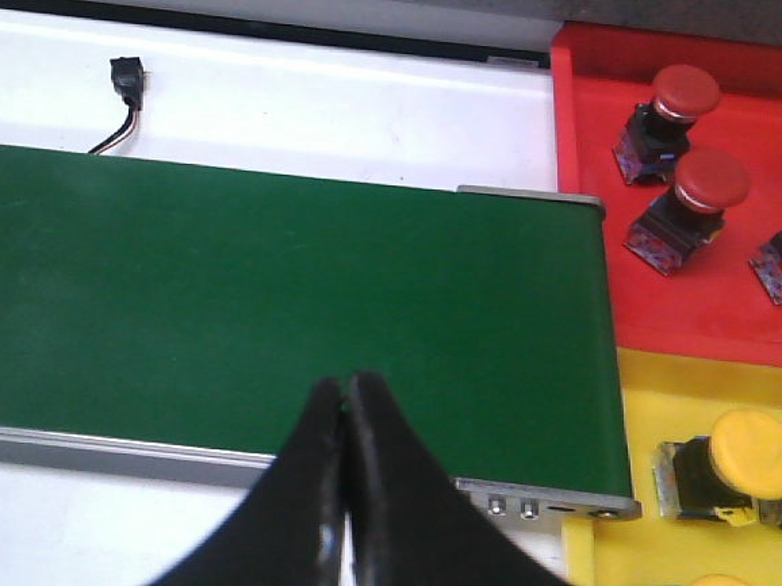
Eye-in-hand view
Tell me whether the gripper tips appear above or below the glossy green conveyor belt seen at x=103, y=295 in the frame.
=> below
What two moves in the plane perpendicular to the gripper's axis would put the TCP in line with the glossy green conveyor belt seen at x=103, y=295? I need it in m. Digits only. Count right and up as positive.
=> [-0.119, -0.063]
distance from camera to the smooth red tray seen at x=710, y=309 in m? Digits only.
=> 0.398
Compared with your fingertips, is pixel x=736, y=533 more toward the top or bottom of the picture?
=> bottom
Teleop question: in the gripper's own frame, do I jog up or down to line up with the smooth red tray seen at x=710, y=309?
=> down
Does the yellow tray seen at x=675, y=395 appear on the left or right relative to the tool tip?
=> right
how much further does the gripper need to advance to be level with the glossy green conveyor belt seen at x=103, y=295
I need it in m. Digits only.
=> 0.191
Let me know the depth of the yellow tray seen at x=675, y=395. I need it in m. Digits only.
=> 0.368
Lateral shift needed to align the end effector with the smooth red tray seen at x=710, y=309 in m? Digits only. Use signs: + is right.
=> 0.212
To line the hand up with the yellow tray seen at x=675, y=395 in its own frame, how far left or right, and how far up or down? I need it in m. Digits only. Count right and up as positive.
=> [0.177, -0.135]
